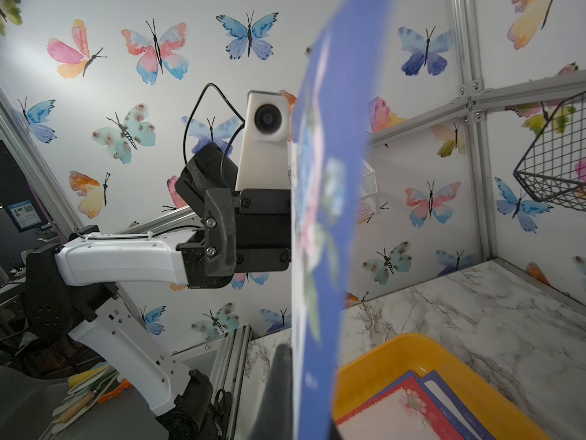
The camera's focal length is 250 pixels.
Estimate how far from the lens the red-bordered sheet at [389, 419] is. 0.419 metres
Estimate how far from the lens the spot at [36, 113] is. 0.552 metres
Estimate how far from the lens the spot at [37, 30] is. 0.515 metres
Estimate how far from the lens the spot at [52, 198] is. 0.577 metres
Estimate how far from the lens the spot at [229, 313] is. 0.754 metres
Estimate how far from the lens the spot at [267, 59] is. 0.575 metres
